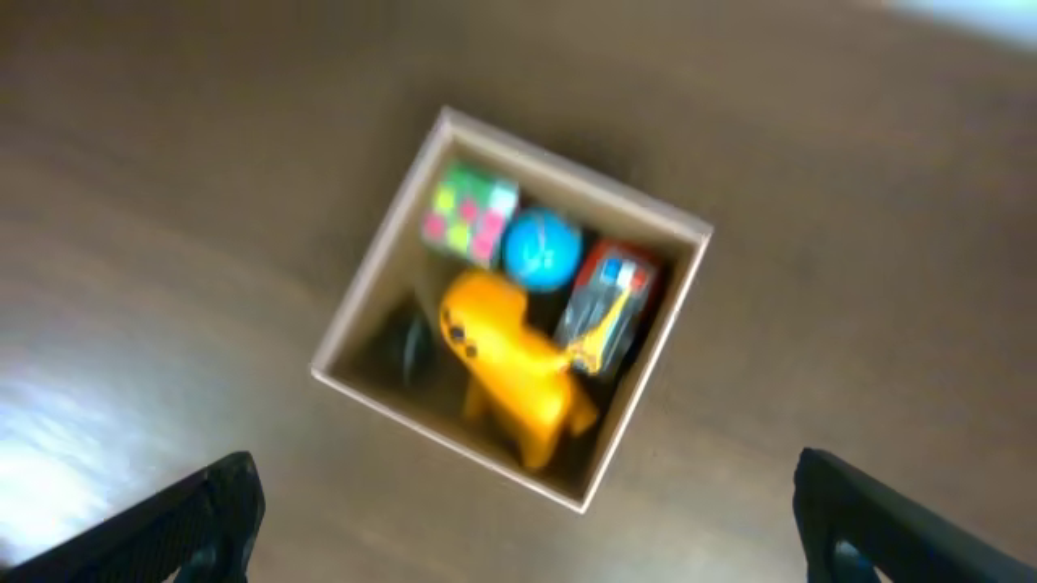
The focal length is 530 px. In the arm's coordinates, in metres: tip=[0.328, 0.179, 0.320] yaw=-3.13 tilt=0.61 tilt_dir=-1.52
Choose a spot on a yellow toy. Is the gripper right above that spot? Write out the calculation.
Yellow toy: at (511, 365)
Where the gripper would land: (526, 411)
Offset right in the image ≈ -0.011 m
Offset up in the image ≈ 0.031 m
Image right, in the arm's axes = (cos(yaw), sin(yaw)) = (cos(-3.13), sin(-3.13)) = (-1.000, -0.012)
Image up, in the arm's axes = (-sin(yaw), cos(yaw)) = (0.012, -1.000)
Move = offset right × image right + offset up × image up = -0.011 × (-1.000, -0.012) + 0.031 × (0.012, -1.000) = (0.011, -0.031) m
Target = tip + move = (0.328, 0.179) + (0.011, -0.031) = (0.339, 0.148) m
Length of the move = √(0.011² + (-0.031)²) = 0.033 m
Lined up (within 0.02 m)? 0.033 ≥ 0.02, so no
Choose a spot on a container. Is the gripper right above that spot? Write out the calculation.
Container: at (376, 277)
Where the gripper would land: (526, 411)
Offset right in the image ≈ -0.100 m
Offset up in the image ≈ 0.087 m
Image right, in the arm's axes = (cos(yaw), sin(yaw)) = (cos(-3.13), sin(-3.13)) = (-1.000, -0.012)
Image up, in the arm's axes = (-sin(yaw), cos(yaw)) = (0.012, -1.000)
Move = offset right × image right + offset up × image up = -0.100 × (-1.000, -0.012) + 0.087 × (0.012, -1.000) = (0.101, -0.086) m
Target = tip + move = (0.328, 0.179) + (0.101, -0.086) = (0.429, 0.093) m
Length of the move = √(0.101² + (-0.086)²) = 0.133 m
Lined up (within 0.02 m)? 0.133 ≥ 0.02, so no
